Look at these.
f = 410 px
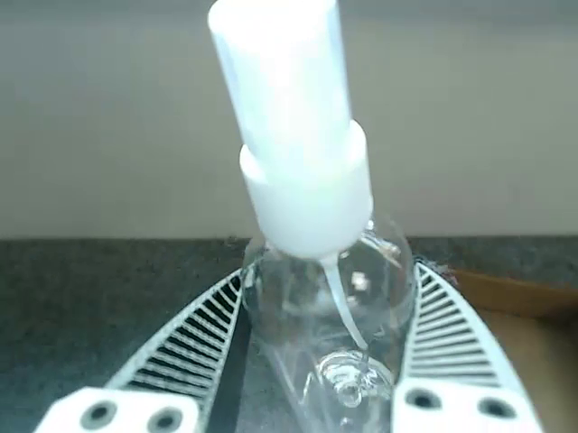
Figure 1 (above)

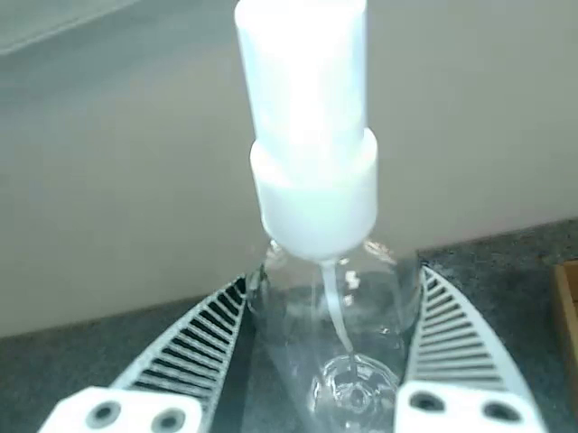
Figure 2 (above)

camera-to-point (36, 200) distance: 30cm.
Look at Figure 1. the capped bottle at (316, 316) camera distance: 10cm.
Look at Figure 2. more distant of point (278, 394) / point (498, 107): Point (278, 394).
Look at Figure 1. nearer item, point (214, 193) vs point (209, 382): Point (209, 382).
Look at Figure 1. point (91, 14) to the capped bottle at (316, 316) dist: 25cm.
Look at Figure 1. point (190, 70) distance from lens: 28cm.
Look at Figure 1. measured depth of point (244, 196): 37cm.
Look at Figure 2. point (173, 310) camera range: 40cm.
